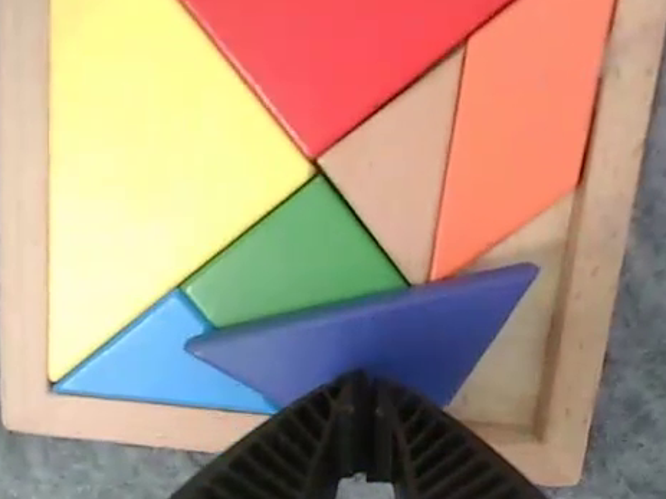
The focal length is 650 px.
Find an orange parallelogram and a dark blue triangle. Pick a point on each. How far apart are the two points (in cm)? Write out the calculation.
Orange parallelogram: pixel (524, 120), depth ~ 12.4 cm
Dark blue triangle: pixel (374, 337), depth ~ 12.6 cm
Offset in the image plane ~ 5.0 cm
Depth offset = 12.6 - 12.4 = 0.2 cm
Total distance = sqrt(offset in the image plane**2 + depth offset**2) = sqrt(5.0**2 + 0.2**2) = 5.0 cm
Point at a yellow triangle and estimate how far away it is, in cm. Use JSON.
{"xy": [144, 163], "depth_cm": 12.6}
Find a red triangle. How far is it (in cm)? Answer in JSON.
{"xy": [331, 20], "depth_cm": 12.0}
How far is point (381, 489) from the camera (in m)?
0.149
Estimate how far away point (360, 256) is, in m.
0.129
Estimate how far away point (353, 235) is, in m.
0.128
